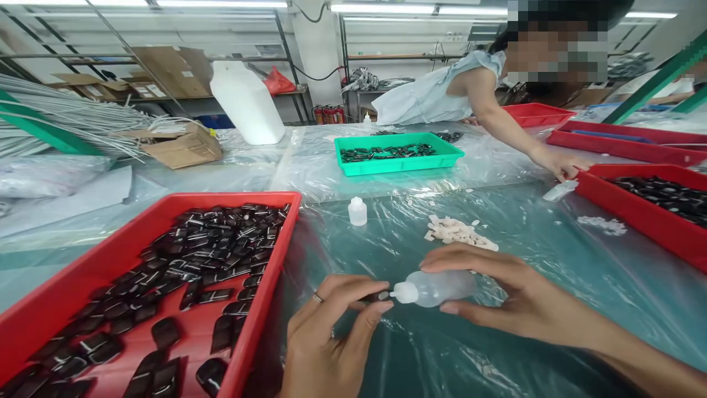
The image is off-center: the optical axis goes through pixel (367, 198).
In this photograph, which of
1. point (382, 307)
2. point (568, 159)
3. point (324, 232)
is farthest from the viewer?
point (568, 159)

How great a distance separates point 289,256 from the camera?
0.989 feet

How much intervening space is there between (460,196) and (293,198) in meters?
0.387

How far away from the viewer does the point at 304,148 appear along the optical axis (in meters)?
0.671

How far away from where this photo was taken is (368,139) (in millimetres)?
680

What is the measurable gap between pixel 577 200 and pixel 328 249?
1.946ft

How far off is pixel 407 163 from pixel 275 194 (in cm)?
36.6

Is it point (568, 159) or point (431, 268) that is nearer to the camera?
point (431, 268)

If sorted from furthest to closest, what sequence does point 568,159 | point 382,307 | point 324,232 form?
point 568,159 → point 324,232 → point 382,307

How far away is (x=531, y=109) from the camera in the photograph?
2.637 feet

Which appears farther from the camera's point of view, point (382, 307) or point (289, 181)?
point (289, 181)

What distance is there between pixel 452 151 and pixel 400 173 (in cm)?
18.2

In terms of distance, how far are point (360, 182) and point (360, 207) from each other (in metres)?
0.185

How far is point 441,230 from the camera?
316 mm

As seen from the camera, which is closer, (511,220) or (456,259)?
(456,259)

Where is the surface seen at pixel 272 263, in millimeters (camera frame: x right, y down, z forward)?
(-124, 114, 226)

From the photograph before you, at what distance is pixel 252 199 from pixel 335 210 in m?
0.172

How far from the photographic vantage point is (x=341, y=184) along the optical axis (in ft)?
1.531

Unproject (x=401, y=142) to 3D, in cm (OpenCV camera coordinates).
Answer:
(13.7, -28.9, 67.8)

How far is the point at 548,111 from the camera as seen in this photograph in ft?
2.656

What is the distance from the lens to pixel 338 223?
0.355 meters

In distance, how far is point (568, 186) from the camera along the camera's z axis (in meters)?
0.380

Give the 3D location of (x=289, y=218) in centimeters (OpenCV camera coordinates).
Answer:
(-13.4, 4.8, 30.0)
